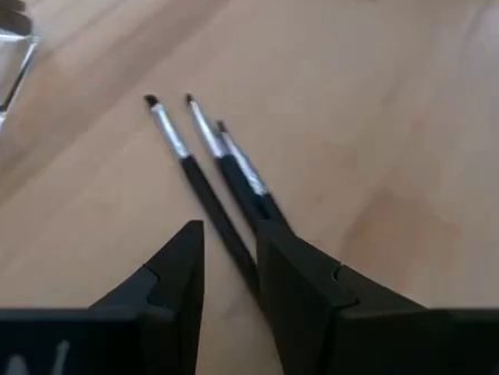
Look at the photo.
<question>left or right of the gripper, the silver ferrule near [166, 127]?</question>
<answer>Left.</answer>
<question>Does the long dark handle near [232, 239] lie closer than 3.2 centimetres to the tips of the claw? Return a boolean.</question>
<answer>True</answer>
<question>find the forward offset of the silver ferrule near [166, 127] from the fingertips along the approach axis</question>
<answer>2.2 inches.</answer>
